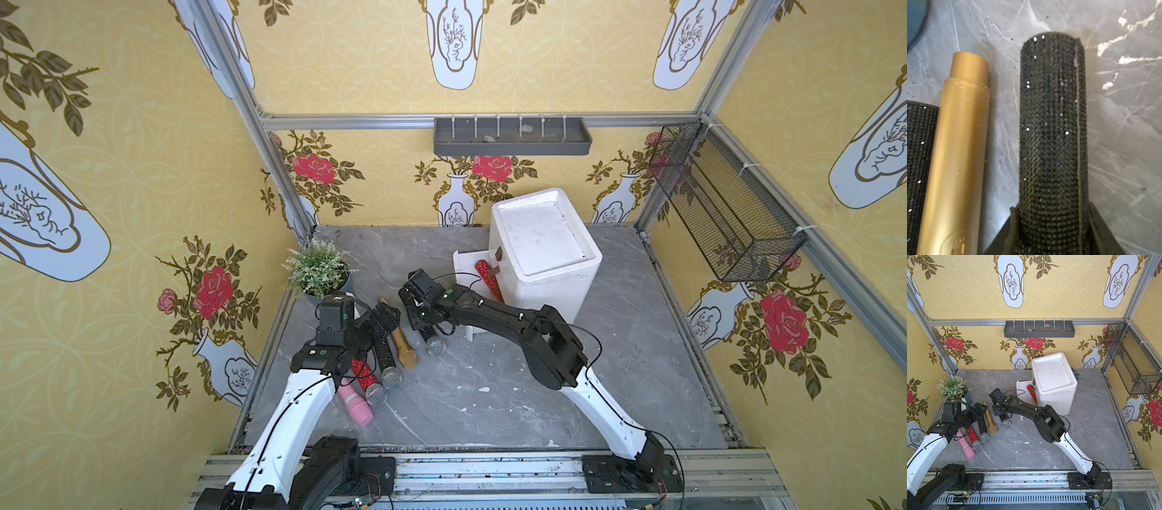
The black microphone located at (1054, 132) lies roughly 5.3 cm from the fingertips.
